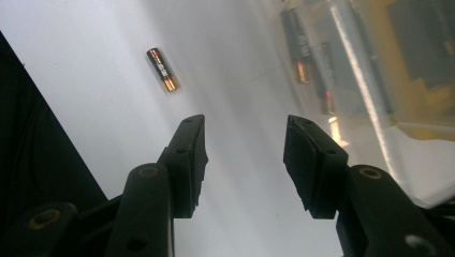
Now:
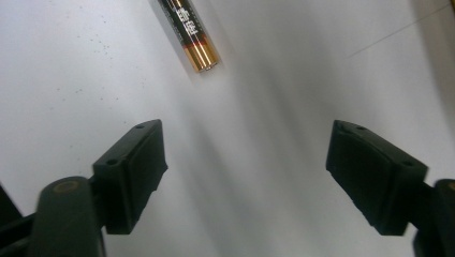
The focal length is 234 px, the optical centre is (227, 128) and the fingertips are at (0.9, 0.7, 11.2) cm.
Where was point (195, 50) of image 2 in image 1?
[167, 82]
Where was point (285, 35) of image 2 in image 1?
[214, 72]
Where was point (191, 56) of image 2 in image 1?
[165, 85]
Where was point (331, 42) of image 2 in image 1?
[237, 75]
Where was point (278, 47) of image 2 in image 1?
[210, 78]
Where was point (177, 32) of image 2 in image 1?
[158, 74]
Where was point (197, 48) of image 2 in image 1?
[168, 82]
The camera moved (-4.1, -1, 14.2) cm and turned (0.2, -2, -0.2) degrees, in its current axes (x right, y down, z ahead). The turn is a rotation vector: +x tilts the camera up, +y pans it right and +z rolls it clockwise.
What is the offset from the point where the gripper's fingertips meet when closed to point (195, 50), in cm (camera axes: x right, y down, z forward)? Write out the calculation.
Match in image 1: (167, 82)
Lens distortion: small
Corrected for the turn = (167, 82) rotated by (-0.2, 2, 0.2) degrees = (176, 83)
Shift in y = 83 - 50 = 33 px
Pixels from centre = 83 - 128 = -45 px
Depth = (focal length * move down - pixels from centre * move ahead) / shift = (234 * (-1) - (-45) * 14.2) / 33 = (-234 - (-639)) / 33 = 405 / 33 = 12.3 cm
Right of the camera = (x - centre x) * depth / focal length = (195 - 227) * 12.3 / 234 = -1.7 cm
Down from the camera = (y - centre y) * depth / focal length = (50 - 128) * 12.3 / 234 = -4.1 cm
Offset = (right, down, depth) - fingertips = (-1.7, -4.1, 12.3) - (0.9, 0.7, 11.2) = (-2.6, -4.8, 1.1) cm
Between the fingers? no
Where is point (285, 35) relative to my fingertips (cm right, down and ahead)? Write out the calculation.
Match in image 1: (214, 72)
Lens distortion: small
Corrected for the turn = (214, 72) rotated by (-0.2, 2, 0.2) degrees = (222, 73)
Shift in x = 222 - 285 = -63 px
Pixels from centre = 222 - 227 = -5 px
Depth = (focal length * move right - pixels from centre * move ahead) / shift = (234 * (-4.1) - (-5) * 14.2) / (-63) = (-959.4 - (-71)) / (-63) = -888.4 / (-63) = 14.1 cm
Right of the camera = (x - centre x) * depth / focal length = (285 - 227) * 14.1 / 234 = 3.5 cm
Down from the camera = (y - centre y) * depth / focal length = (35 - 128) * 14.1 / 234 = -5.6 cm
Offset = (right, down, depth) - fingertips = (3.5, -5.6, 14.1) - (0.9, 0.7, 11.2) = (2.6, -6.3, 2.9) cm
Between the fingers? no
